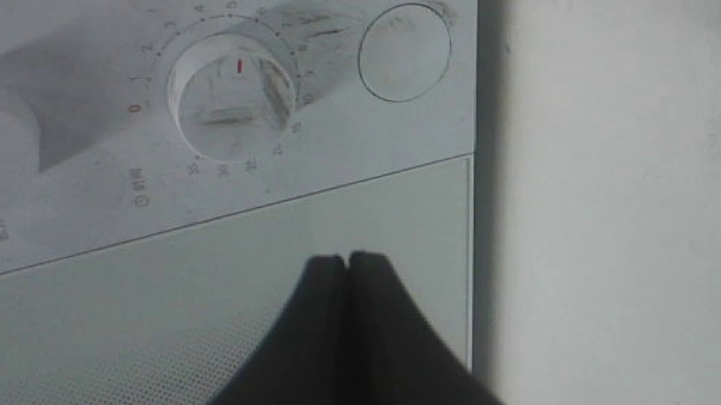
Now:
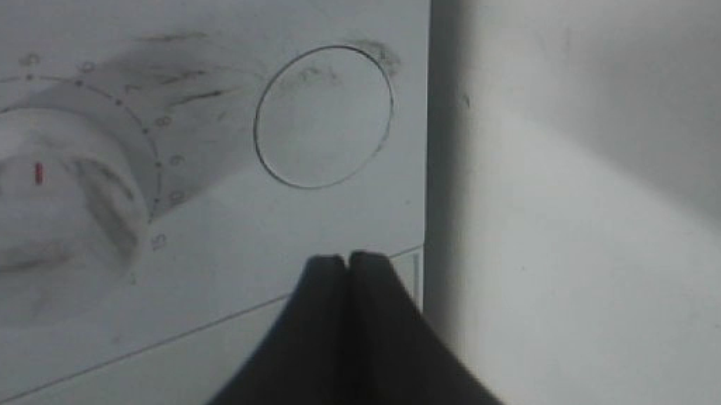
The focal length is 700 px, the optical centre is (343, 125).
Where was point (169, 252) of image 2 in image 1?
[302, 136]
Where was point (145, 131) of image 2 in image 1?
[292, 53]
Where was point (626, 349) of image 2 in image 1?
[607, 208]
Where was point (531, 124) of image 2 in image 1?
[548, 59]
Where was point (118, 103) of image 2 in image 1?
[278, 34]
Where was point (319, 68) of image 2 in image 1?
[401, 18]
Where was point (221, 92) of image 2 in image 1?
[338, 30]
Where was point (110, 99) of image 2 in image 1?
[273, 31]
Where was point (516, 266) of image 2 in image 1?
[540, 166]
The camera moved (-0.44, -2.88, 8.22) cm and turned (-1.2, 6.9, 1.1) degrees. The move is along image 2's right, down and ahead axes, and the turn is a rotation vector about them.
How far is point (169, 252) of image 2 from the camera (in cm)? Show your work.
In image 1: (302, 136)
Lens distortion: small
Without the rotation = (302, 136) rotated by (1.2, -6.9, -1.1) degrees = (216, 123)
Shift in y = 123 − 252 = -129 px
Pixels from centre = 123 − 125 = -2 px
Depth = (focal length × move down − pixels from centre × move ahead) ÷ shift = (700 × (-2.88) − (-2) × 8.22) ÷ (-129) = (-2016 − (-16.44)) ÷ (-129) = -1999.56 ÷ (-129) = 15.5 cm
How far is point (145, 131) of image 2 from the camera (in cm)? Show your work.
In image 1: (292, 53)
Lens distortion: small
Without the rotation = (292, 53) rotated by (1.2, -6.9, -1.1) degrees = (204, 39)
Shift in y = 39 − 131 = -92 px
Pixels from centre = 39 − 125 = -86 px
Depth = (focal length × move down − pixels from centre × move ahead) ÷ shift = (700 × (-2.88) − (-86) × 8.22) ÷ (-92) = (-2016 − (-706.92)) ÷ (-92) = -1309.08 ÷ (-92) = 14.2 cm
